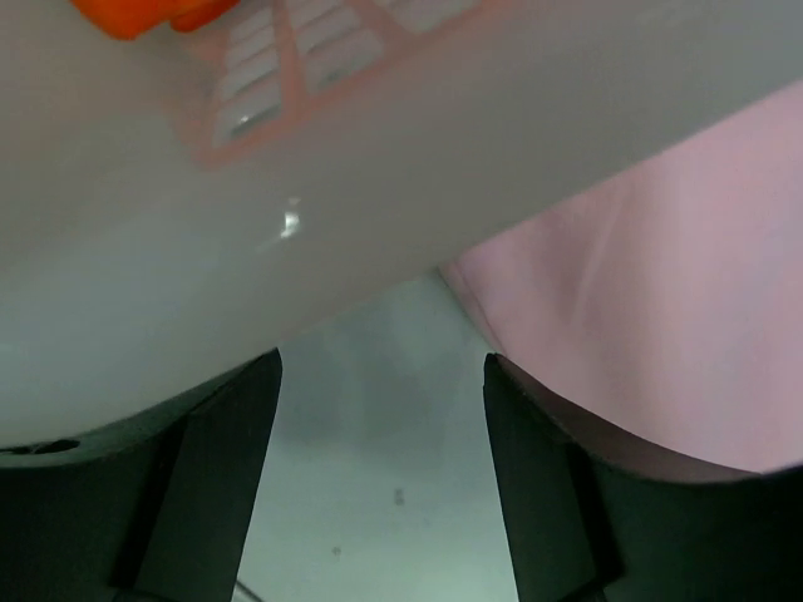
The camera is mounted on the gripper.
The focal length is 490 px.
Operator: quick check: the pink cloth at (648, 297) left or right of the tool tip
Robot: right
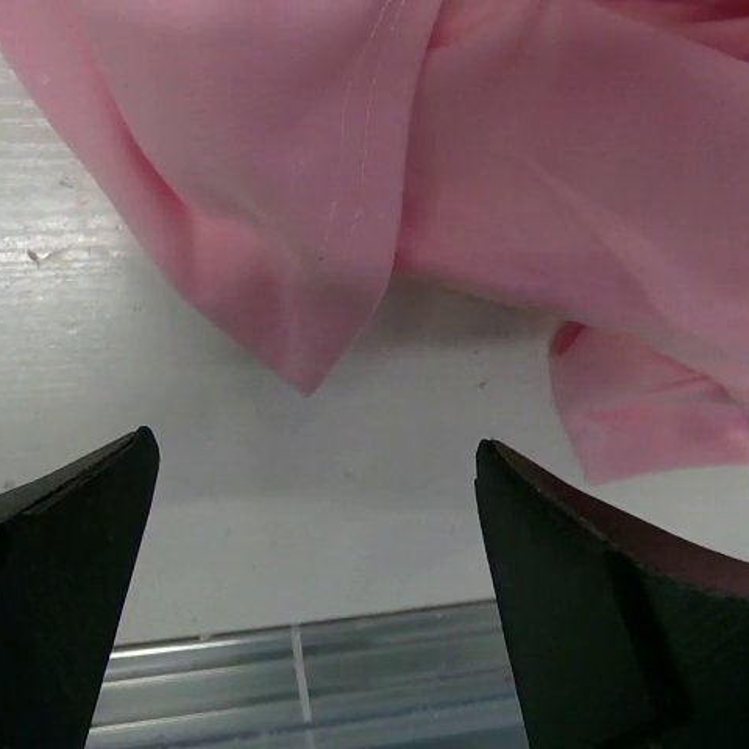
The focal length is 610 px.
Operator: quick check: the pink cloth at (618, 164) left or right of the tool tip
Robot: right
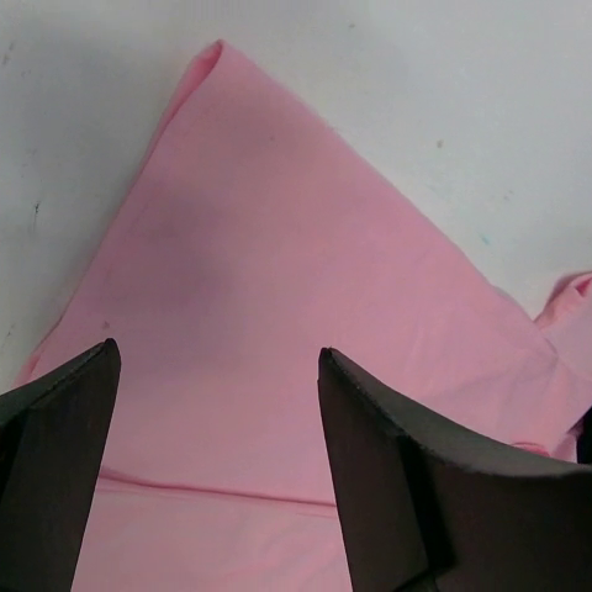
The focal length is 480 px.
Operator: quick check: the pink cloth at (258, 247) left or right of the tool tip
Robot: right
